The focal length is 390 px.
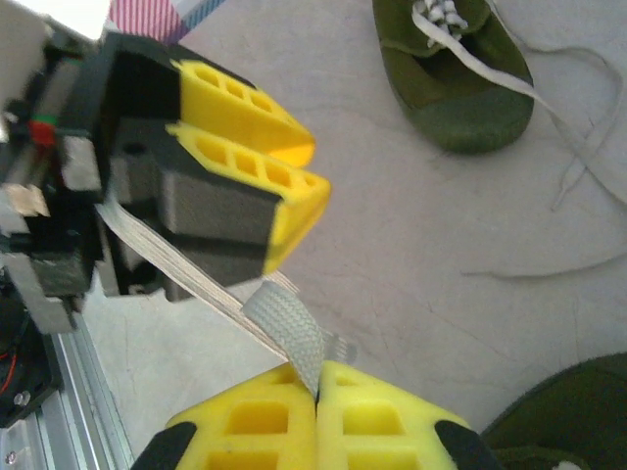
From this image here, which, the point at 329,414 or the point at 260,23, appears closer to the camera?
the point at 329,414

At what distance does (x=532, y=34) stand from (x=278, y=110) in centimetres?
31.3

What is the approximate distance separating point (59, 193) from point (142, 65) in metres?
0.059

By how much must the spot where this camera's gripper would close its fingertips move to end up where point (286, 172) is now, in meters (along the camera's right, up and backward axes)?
(-0.009, 0.057, -0.039)

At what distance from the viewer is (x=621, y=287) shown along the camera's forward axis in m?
0.243

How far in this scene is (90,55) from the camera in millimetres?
129

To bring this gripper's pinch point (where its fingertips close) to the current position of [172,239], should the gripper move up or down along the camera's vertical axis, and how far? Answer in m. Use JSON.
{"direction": "up", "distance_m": 0.034}

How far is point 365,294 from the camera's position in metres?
0.301

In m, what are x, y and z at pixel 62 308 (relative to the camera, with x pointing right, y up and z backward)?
(-0.073, -0.022, -0.113)

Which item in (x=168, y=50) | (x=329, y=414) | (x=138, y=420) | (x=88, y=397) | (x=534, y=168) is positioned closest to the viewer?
(x=329, y=414)

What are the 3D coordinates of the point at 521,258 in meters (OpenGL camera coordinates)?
(0.151, -0.015, -0.272)

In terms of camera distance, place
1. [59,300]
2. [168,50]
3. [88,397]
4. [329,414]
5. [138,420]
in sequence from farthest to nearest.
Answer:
[88,397] > [138,420] > [168,50] > [59,300] > [329,414]

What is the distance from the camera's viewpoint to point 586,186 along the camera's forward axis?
0.907ft

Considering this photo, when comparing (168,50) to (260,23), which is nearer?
(168,50)

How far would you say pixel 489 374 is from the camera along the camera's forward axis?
24.8 centimetres

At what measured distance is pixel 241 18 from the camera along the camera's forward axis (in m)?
0.537

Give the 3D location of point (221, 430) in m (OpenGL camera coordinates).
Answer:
(-0.014, -0.032, -0.063)

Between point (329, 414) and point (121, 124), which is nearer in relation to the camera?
point (329, 414)

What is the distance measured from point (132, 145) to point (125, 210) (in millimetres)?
18

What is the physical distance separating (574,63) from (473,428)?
0.999 ft

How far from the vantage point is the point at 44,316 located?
0.114 m

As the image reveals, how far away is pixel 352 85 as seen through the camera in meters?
0.403

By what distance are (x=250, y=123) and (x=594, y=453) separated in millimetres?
222

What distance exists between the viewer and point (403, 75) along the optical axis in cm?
33.3

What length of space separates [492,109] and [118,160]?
275 mm

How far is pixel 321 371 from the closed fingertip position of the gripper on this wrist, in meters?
0.012

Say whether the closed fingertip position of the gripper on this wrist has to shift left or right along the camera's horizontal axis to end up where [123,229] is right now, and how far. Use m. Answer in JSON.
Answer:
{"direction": "left", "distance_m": 0.055}
